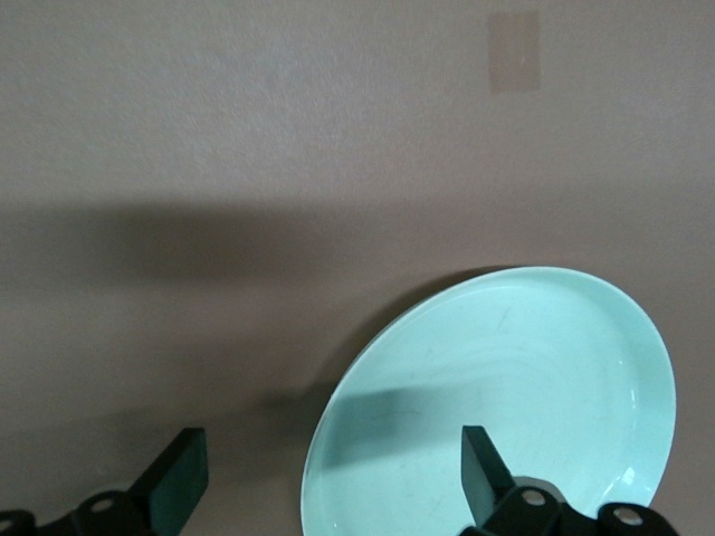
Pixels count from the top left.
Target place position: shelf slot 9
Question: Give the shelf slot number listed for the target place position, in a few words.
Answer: Slot 9

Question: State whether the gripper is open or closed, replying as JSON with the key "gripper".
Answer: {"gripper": "open"}

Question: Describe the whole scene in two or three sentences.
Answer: A pale turquoise, glossy round dish rests on a plain beige-brown surface, partly cut off by the bottom of the photo. Two black gripper fingers reach in from the bottom edge, one of them in front of the dish. Soft shadows fall across the surface and the dish, and a small tan rectangular patch is visible near the top right.

Question: Say which is more distant from the camera: the surface at (38, 509) or the surface at (72, 44).
Answer: the surface at (38, 509)

Question: Where along the depth axis is the green plate near (525, 369), counting from the camera in centimeters?
Answer: about 19.9 centimeters

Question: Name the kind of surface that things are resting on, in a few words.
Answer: A plain beige-brown surface

Question: How far away from the viewer does the surface at (122, 423) sit in centimeters?
Answer: about 15.7 centimeters

